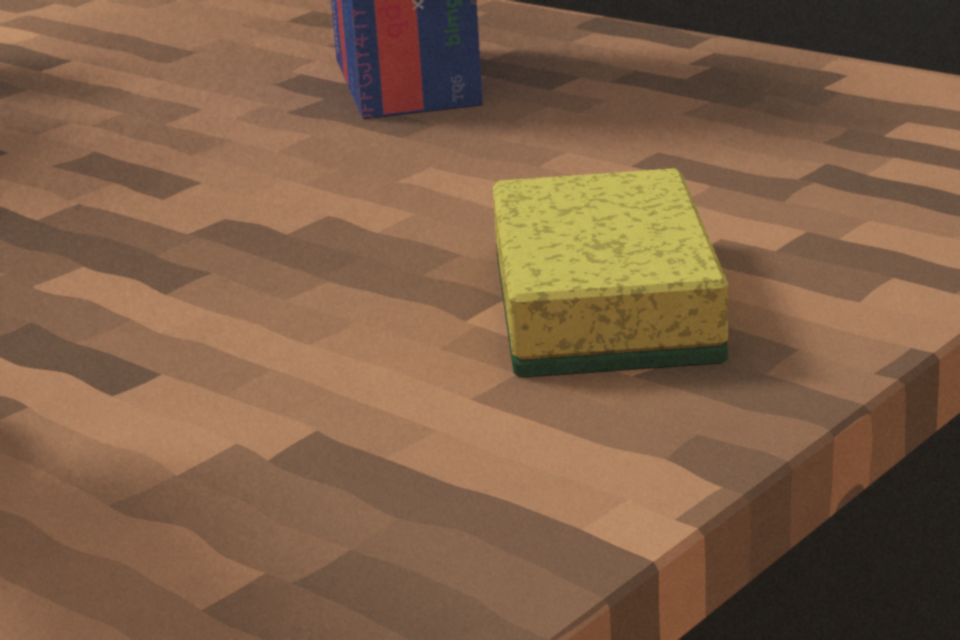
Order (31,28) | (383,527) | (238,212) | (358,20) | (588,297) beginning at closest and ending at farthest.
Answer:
(383,527) → (588,297) → (238,212) → (358,20) → (31,28)

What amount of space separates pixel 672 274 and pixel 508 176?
18.5 centimetres

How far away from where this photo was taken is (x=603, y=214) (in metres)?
0.641

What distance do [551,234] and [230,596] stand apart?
19.3cm

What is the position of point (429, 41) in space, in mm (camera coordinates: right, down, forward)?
(-23, -124, 832)

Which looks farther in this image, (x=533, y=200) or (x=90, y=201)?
(x=90, y=201)

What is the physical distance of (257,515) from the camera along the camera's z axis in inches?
20.69

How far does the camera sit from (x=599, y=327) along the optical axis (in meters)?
0.588

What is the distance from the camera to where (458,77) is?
841 millimetres

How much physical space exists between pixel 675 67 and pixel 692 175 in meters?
0.147

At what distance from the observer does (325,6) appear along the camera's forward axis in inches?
40.31

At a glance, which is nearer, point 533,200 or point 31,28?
point 533,200

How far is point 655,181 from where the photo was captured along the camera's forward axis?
66.7cm

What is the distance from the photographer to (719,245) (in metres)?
0.685

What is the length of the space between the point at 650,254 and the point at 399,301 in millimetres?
98

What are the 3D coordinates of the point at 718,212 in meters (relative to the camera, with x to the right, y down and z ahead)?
(0.091, -0.041, 0.715)

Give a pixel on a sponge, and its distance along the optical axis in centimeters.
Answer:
(607, 274), 59.4 centimeters

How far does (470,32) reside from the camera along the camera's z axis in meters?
0.834
